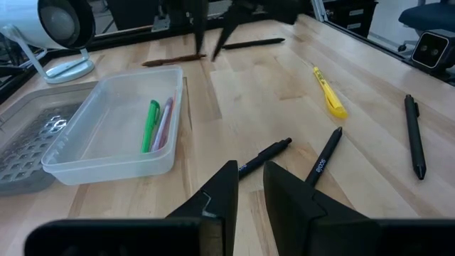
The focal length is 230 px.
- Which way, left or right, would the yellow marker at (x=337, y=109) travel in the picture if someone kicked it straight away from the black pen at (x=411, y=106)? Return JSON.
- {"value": "left"}
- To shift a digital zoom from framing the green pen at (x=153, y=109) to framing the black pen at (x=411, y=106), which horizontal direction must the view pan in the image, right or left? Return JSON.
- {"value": "right"}
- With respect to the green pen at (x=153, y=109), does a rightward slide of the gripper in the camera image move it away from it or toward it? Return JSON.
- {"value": "away from it"}
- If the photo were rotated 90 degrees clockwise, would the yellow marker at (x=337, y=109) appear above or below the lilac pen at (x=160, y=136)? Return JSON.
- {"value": "below"}
